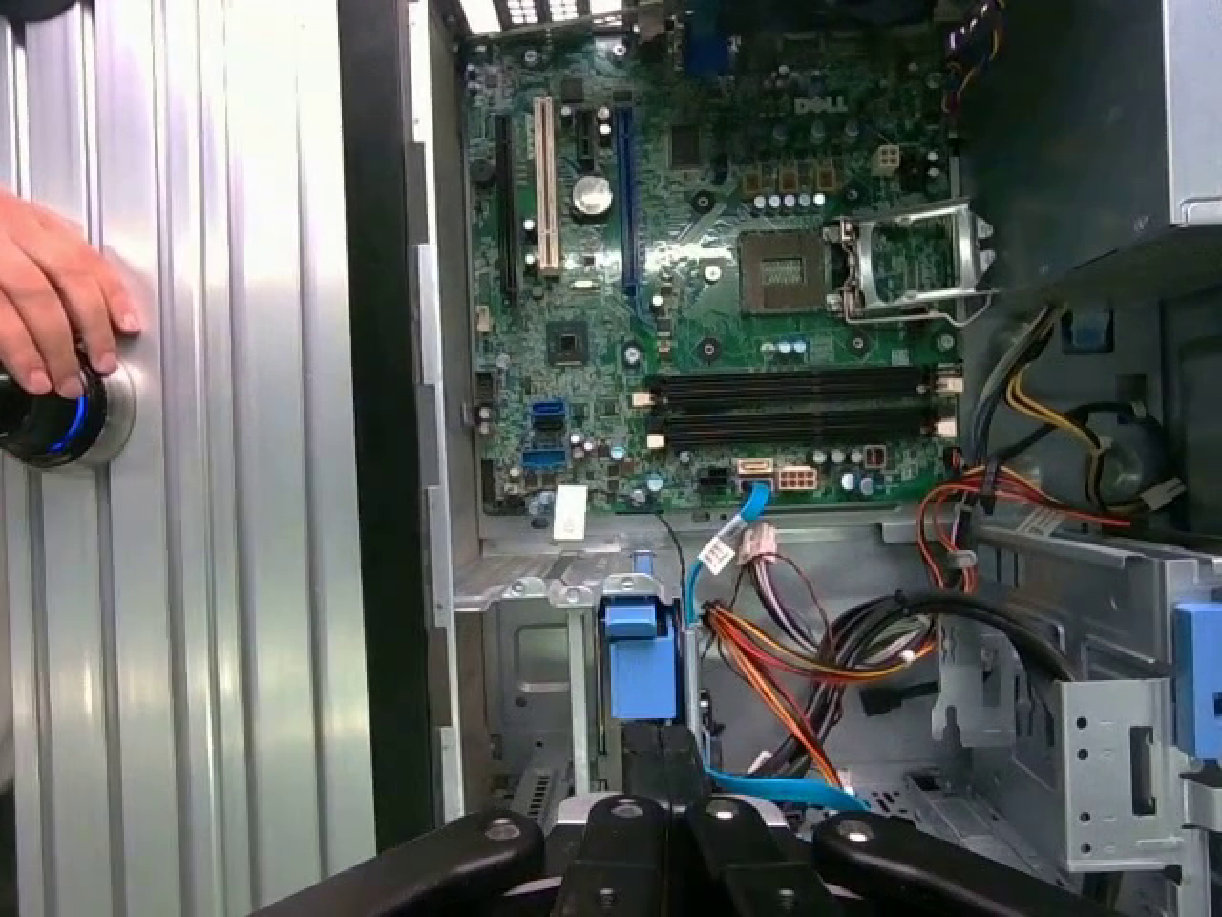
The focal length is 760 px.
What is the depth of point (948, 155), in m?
0.38
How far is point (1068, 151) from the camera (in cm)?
29.1
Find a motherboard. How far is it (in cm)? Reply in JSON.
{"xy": [669, 354], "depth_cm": 38.8}
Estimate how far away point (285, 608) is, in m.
0.42
